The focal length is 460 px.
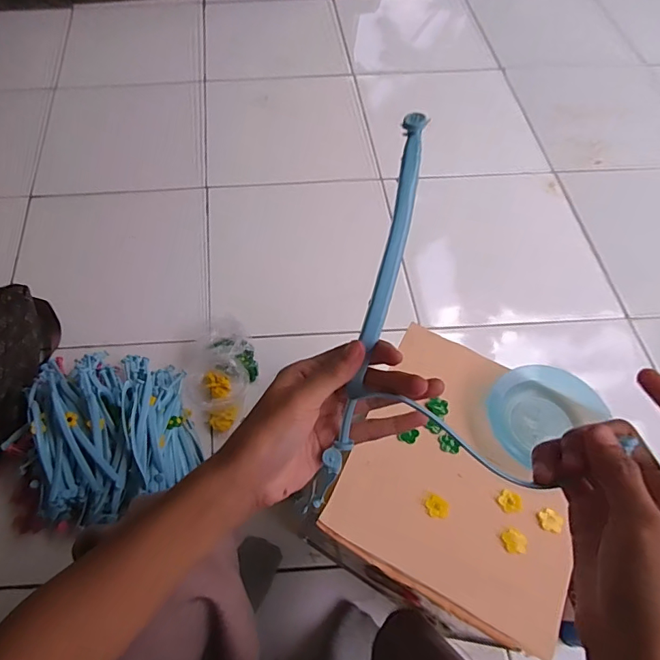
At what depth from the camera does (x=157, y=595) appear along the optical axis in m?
0.26

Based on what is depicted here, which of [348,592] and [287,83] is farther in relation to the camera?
[287,83]

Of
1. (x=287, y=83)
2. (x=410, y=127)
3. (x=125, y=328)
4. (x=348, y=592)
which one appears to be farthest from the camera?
(x=287, y=83)

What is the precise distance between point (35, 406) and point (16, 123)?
2.615 feet

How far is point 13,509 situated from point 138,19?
132.2 cm

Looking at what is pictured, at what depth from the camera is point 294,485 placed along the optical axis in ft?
0.92

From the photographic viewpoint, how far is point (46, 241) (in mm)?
932

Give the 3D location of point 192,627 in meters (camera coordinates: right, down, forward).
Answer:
(-0.097, 0.209, 0.297)

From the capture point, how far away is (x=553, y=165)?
3.859 ft

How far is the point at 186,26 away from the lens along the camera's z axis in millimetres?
1271

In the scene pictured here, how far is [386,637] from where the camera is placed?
493 mm

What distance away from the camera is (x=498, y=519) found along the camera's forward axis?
0.50 meters

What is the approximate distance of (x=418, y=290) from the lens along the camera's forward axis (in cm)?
131.6

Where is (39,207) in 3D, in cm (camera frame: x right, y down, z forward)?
(-62.9, -26.2, 91.6)

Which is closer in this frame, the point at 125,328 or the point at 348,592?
the point at 348,592

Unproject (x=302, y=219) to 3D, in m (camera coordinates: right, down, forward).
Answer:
(-0.072, -0.236, 1.026)

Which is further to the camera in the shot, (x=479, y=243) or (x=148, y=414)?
(x=479, y=243)

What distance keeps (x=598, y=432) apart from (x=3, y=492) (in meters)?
0.75

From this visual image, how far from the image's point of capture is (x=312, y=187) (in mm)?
1021

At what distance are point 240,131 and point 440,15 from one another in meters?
1.03

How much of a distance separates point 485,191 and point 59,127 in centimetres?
103.2

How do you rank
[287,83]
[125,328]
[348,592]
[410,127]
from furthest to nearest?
[287,83], [125,328], [348,592], [410,127]

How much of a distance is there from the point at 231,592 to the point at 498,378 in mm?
381
